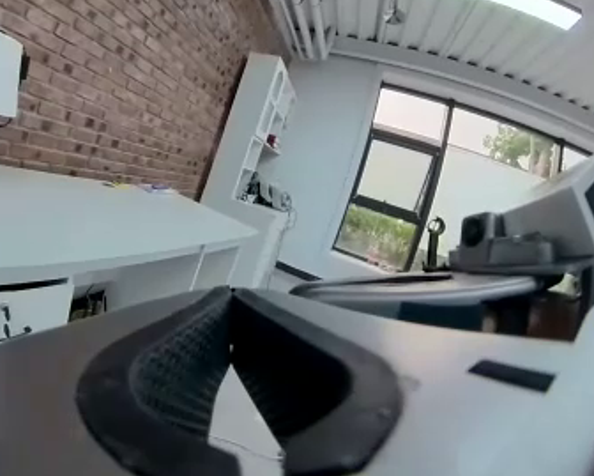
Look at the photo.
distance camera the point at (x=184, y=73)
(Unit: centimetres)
125.9 centimetres

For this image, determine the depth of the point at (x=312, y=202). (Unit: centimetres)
324.0 centimetres

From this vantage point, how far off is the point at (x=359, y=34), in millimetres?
2709 millimetres

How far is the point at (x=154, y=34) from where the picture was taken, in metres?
0.907 metres

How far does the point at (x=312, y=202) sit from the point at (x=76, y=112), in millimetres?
2712 millimetres

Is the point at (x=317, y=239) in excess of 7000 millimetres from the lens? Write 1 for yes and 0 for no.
0

